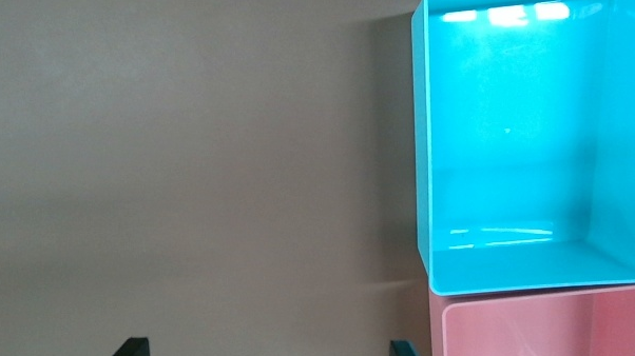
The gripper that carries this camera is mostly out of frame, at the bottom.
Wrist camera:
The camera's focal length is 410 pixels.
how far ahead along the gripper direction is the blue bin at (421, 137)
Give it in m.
0.293 meters or so.

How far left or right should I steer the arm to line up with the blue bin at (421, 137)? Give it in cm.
14.6 centimeters to the right, roughly.

